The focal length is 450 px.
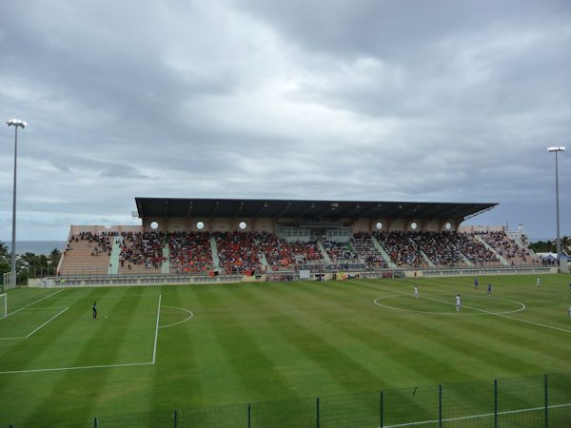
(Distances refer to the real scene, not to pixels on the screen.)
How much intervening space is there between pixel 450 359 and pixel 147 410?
45.3 ft

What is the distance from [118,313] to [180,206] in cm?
3191

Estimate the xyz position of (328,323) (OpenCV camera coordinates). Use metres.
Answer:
(2.86, 7.26, 29.64)

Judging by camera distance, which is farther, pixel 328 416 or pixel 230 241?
pixel 230 241

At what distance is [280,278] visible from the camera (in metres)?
59.2

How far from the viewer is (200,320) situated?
3139 centimetres

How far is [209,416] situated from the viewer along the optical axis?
15.1m

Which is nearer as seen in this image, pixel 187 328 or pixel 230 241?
pixel 187 328

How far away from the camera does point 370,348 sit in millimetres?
23188

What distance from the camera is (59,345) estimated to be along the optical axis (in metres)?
24.4

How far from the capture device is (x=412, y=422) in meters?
14.5

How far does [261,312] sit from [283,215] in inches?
1556

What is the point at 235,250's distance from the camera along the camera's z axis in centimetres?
6719

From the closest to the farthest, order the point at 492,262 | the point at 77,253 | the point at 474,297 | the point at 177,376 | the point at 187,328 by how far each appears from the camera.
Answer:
1. the point at 177,376
2. the point at 187,328
3. the point at 474,297
4. the point at 77,253
5. the point at 492,262

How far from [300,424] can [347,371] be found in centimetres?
555

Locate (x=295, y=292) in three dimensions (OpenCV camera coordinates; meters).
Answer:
(1.04, 8.17, 46.69)

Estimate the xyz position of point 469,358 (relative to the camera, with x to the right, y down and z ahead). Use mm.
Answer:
(8793, 6884, 21422)

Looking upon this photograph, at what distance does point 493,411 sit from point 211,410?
9.68 meters

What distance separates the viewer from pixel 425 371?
19.4 m

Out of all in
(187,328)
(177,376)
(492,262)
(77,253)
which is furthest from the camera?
(492,262)

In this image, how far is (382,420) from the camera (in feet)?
43.3

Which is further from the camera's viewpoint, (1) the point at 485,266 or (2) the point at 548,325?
(1) the point at 485,266

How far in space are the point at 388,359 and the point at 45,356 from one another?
55.4 ft
